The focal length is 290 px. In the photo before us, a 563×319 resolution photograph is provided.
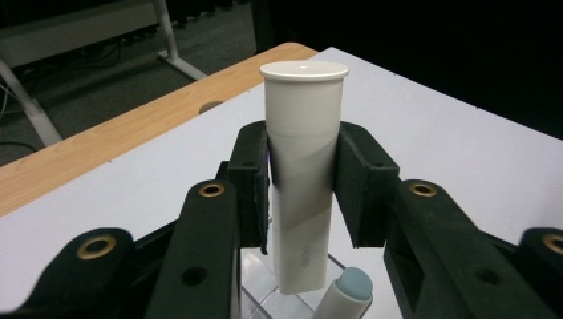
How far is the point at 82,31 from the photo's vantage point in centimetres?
132.5

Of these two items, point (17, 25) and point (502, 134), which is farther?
point (17, 25)

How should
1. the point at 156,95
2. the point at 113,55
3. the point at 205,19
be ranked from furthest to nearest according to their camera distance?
the point at 205,19 > the point at 113,55 > the point at 156,95

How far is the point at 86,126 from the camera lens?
4.175 feet

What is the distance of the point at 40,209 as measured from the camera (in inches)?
10.75

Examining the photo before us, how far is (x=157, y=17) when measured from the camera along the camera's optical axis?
1458 millimetres

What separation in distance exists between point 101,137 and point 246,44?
1.677 m

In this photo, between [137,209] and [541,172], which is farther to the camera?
[541,172]

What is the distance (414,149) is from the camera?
13.32 inches

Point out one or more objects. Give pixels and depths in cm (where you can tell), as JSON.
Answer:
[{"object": "white cylindrical tube", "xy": [303, 173]}, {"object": "holder", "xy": [262, 290], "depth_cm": 22.6}]

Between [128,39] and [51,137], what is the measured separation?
36.39 inches

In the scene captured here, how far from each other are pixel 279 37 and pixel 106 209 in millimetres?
993

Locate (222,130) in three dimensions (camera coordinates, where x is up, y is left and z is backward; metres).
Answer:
(0.034, 0.071, -0.353)

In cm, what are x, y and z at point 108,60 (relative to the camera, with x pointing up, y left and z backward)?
(58.9, 102.9, -170.7)

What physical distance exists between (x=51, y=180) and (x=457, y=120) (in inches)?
19.31

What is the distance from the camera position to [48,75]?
1580 mm

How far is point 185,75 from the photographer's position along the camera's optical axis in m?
1.587

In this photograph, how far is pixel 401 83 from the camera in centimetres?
43.3
